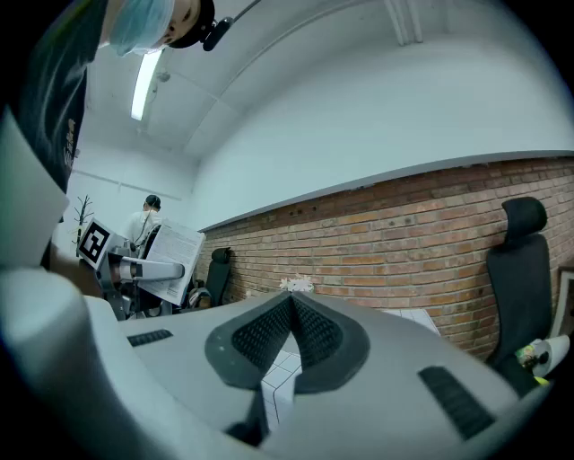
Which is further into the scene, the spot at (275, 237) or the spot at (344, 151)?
The spot at (275, 237)
